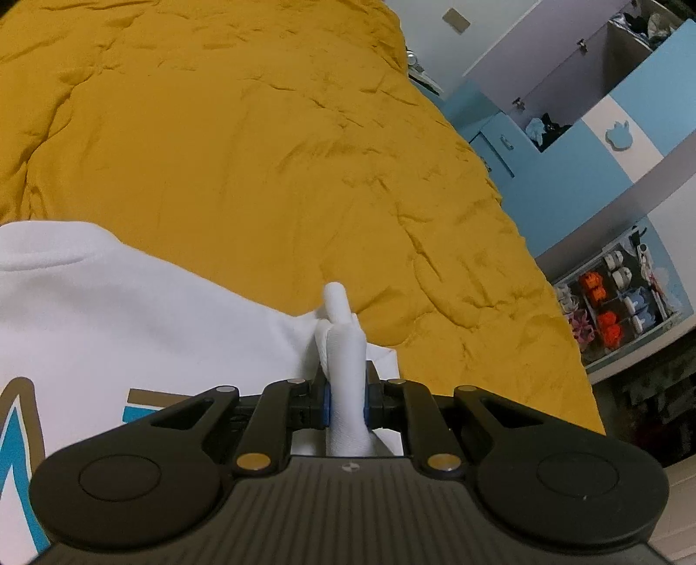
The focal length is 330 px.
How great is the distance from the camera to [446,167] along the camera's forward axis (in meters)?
0.523

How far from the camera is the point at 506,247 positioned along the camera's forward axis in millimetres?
469

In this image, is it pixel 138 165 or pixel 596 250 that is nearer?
pixel 138 165

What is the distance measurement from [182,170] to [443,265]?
0.863ft

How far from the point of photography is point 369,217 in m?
0.312

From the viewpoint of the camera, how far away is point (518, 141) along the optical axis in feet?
4.717

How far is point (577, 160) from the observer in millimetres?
1149

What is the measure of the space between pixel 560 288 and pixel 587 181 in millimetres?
598

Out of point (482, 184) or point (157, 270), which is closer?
point (157, 270)

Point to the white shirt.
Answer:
(131, 330)

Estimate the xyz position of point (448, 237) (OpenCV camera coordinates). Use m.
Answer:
(0.112, -0.066, 0.373)

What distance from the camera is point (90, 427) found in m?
0.101

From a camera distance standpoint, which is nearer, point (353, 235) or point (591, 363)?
point (353, 235)

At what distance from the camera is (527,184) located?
1.403 metres

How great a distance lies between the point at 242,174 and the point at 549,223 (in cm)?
147.1

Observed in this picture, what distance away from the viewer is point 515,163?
1.459m

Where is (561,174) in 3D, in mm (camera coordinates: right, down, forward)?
(968, -558, 1227)

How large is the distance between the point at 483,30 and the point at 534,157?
95.3 centimetres
